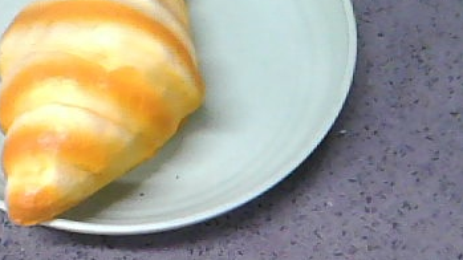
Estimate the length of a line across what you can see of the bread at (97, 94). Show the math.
Real size ~ 7.5 cm
Edge pixels: (37, 0), (141, 162)
Apparent size = sqrt((141 - 37)**2 + (162 - 0)**2) = 193 px
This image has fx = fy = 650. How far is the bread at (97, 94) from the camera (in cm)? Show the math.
Distance = focal length * real size / apparent size = 650 * 7.5 / 193 = 25.3 cm
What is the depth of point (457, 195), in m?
0.28
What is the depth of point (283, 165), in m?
0.26
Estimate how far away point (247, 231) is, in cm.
27.0
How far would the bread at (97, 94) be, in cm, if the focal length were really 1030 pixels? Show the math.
Distance = focal length * real size / apparent size = 1030 * 7.5 / 193 = 40.0 cm
